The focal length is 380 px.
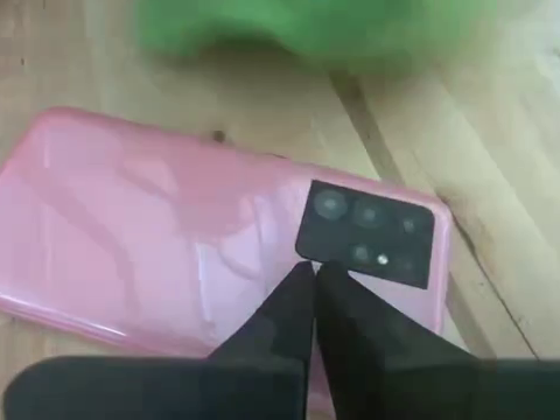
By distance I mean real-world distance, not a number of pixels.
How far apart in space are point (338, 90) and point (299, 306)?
0.090 m

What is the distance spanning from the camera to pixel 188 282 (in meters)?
0.106

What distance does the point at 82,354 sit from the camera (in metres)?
0.102

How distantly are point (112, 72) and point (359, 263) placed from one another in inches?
4.28

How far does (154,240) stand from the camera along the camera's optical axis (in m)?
0.110

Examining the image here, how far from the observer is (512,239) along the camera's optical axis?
116 millimetres

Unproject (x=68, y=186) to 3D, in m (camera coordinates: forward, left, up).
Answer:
(0.116, 0.066, 0.007)

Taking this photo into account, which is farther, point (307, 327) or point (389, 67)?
point (389, 67)

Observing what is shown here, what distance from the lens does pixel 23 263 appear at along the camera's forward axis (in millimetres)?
105

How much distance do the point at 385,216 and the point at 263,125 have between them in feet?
0.171

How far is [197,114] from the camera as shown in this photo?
0.133 m

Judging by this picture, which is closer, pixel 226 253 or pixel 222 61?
pixel 226 253

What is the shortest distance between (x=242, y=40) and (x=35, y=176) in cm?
8.7

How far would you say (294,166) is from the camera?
0.399 ft

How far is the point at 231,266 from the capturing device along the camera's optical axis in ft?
0.356

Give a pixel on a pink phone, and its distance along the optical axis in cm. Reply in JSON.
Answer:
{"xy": [179, 251], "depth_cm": 10.9}

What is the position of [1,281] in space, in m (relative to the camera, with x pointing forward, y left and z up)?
(0.103, 0.077, -0.020)

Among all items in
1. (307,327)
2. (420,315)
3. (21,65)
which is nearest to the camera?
(307,327)
